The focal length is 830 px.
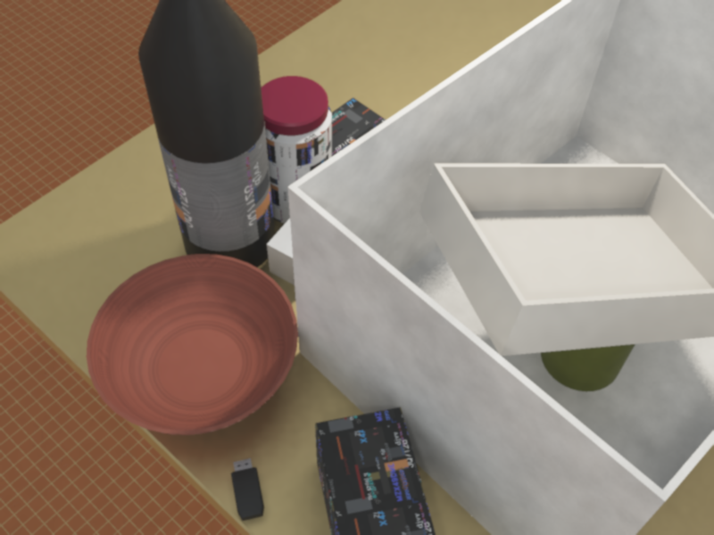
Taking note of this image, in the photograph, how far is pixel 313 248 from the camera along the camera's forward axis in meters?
0.59

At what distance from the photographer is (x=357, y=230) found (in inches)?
26.14

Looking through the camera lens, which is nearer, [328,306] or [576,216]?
[328,306]

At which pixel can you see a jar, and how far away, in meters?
(294,134), 0.719 meters

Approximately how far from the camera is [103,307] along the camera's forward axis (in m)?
0.70

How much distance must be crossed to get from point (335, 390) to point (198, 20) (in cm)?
32.4

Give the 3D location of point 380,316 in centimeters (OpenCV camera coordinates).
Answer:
(1.6, 3.4, 56.9)

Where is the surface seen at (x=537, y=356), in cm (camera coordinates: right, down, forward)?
(16.0, 7.9, 73.7)

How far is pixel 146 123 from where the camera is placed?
200.9cm

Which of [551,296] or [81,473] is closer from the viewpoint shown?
[551,296]

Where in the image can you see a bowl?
[192, 344]

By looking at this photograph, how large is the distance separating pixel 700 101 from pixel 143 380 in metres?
0.56

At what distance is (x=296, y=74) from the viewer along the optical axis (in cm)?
95.3

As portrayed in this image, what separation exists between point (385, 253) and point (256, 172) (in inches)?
5.20

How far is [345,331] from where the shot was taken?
63.0 centimetres

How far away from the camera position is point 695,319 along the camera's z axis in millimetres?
594

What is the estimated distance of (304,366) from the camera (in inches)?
28.71

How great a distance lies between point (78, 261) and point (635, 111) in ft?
1.83

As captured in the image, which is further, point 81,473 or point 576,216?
point 81,473
